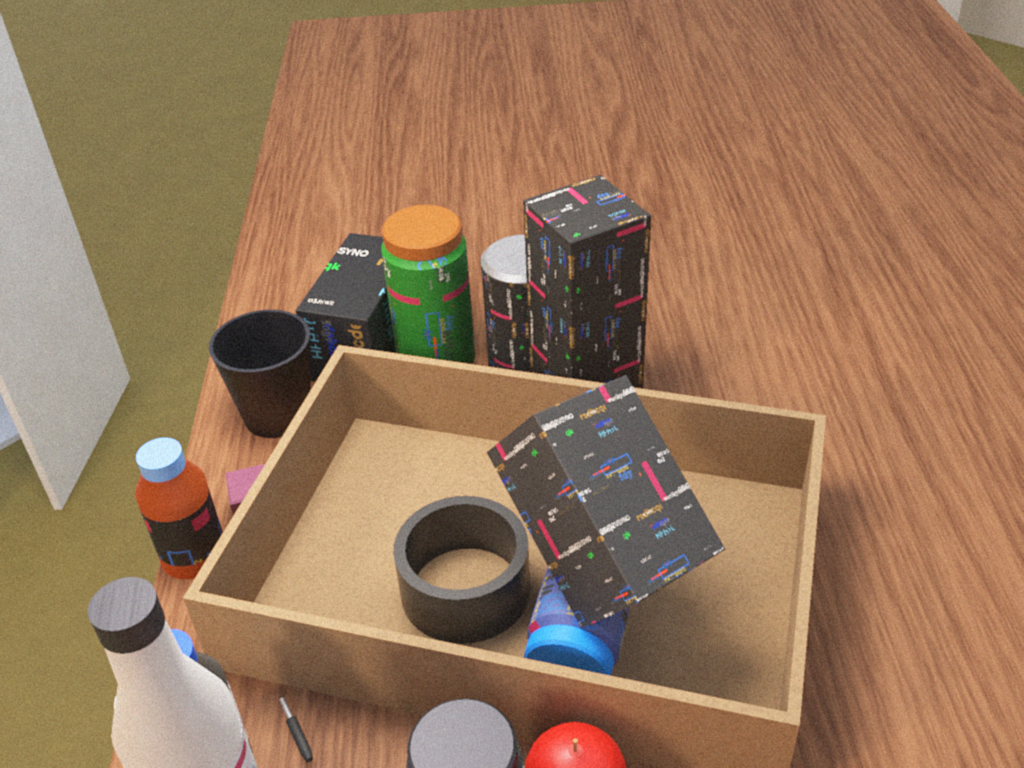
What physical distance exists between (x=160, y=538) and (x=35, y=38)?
3.270 meters

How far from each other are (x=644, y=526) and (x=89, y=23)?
3.527 meters

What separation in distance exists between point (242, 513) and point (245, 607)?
8.1 centimetres

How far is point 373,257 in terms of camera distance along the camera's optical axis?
0.965 m

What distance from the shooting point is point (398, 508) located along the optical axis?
83.9 cm

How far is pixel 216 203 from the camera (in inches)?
106.18

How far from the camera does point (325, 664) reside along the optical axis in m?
0.697

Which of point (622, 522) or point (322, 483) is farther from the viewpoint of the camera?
point (322, 483)

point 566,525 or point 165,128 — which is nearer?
point 566,525

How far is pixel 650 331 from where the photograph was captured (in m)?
0.996

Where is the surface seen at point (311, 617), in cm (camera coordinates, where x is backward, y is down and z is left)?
(-67.5, 14.4, 12.4)

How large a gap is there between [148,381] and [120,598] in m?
1.783

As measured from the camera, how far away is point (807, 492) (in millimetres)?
749

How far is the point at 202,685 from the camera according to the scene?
1.761 feet

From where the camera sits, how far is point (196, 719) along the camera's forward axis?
53.0 centimetres

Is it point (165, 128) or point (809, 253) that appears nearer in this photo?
point (809, 253)

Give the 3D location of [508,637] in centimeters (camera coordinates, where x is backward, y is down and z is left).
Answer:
(-74.5, 17.2, 0.2)
